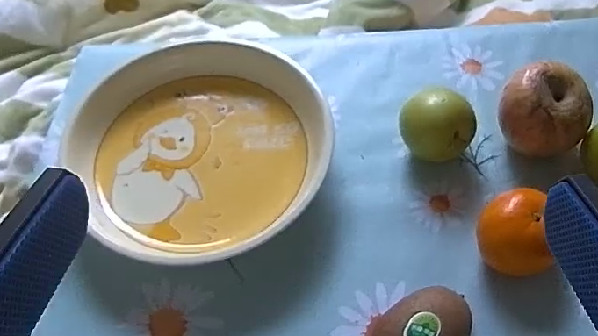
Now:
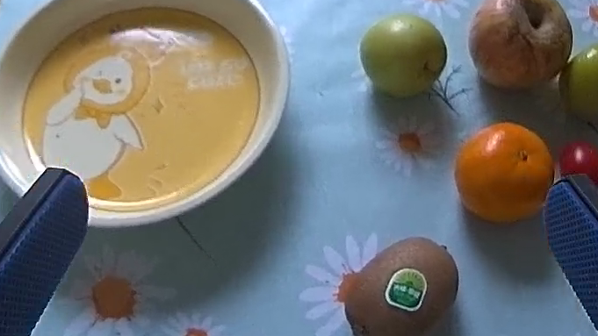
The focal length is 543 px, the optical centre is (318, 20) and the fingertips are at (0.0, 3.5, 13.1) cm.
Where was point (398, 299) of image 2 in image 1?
out of view
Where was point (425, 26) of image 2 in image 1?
[457, 100]
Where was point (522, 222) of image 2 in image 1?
[534, 277]
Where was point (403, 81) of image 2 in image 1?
[435, 149]
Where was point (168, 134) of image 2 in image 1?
[224, 188]
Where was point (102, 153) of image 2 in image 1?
[165, 201]
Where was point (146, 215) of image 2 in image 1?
[200, 256]
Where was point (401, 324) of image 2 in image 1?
out of view
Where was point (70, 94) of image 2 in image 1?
[138, 149]
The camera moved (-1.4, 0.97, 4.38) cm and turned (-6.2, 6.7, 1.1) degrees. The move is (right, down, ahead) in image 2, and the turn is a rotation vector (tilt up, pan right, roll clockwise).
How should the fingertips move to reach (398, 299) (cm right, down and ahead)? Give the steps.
In image 1: out of view, so can't triangulate
Depth by eye ≈ 22.9 cm
Right of the camera ≈ 3.7 cm
Down from the camera ≈ 13.2 cm
Offset = (right, down, depth) - fingertips = (3.7, 13.2, 22.9) - (0.0, 3.5, 13.1) = (3.7, 9.7, 9.8) cm
Between the fingers? no
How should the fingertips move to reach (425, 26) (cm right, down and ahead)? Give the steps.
In image 1: (457, 100)
Lens distortion: too large to triangulate
Depth by eye ≈ 33.7 cm
Right of the camera = (x - centre x) × depth / focal length = (425 - 318) × 33.7 / 543 = 6.6 cm
Down from the camera = (y - centre y) × depth / focal length = (26 - 20) × 33.7 / 543 = 0.4 cm
Offset = (right, down, depth) - fingertips = (6.6, 0.4, 33.7) - (0.0, 3.5, 13.1) = (6.6, -3.1, 20.6) cm
Between the fingers? no
